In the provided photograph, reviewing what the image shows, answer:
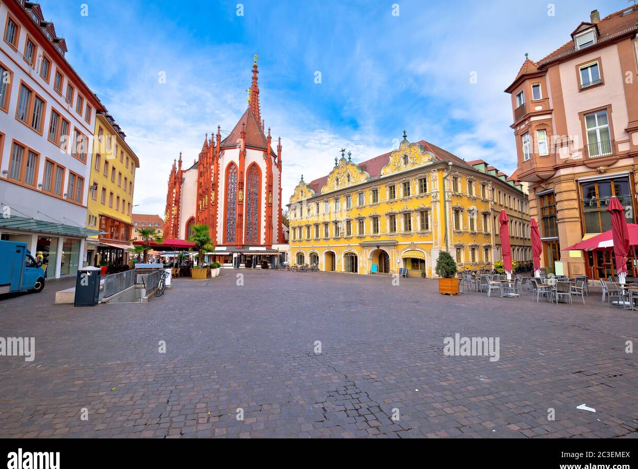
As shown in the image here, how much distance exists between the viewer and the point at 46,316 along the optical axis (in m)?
8.55

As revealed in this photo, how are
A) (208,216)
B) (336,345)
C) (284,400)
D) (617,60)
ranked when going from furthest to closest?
(208,216)
(617,60)
(336,345)
(284,400)

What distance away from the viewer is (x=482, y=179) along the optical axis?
31956mm

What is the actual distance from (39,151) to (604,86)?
119 feet

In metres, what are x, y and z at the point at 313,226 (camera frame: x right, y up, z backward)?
(-0.91, 1.26, -44.76)

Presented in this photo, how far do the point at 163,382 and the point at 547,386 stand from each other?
535 centimetres

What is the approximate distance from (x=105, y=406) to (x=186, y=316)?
18.9ft

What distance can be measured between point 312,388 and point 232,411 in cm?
111

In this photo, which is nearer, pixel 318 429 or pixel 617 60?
pixel 318 429

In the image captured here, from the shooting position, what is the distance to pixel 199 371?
4.61 meters

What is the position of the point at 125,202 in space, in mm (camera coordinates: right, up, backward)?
(-24579, 4033, -37888)

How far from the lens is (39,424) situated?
119 inches

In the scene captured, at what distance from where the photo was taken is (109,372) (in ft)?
14.6

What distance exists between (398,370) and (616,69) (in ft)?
79.8

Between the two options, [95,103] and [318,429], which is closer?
[318,429]

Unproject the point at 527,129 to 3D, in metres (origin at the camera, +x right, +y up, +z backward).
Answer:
(14.64, 7.39, -20.99)

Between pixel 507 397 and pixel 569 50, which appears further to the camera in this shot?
pixel 569 50

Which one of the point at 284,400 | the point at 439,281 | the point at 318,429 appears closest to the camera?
the point at 318,429

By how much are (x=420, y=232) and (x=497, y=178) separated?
13.2 meters

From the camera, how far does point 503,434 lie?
2.96 m

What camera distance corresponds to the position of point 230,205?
5898 cm

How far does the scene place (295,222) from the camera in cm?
4888

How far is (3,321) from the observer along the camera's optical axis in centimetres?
779
